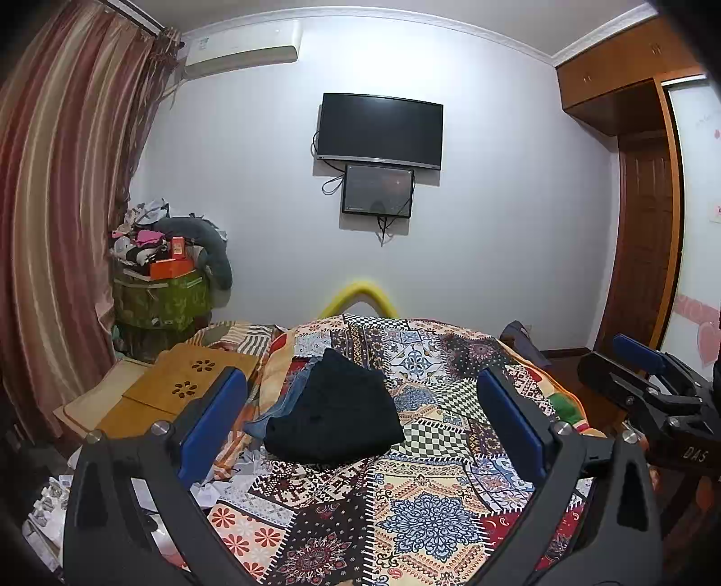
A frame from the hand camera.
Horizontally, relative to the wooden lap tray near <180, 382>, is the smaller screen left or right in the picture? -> Right.
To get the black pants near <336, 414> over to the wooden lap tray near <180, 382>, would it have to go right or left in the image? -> Left.
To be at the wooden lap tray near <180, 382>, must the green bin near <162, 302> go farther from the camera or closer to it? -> Closer.
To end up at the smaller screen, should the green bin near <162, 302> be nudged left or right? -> Right.
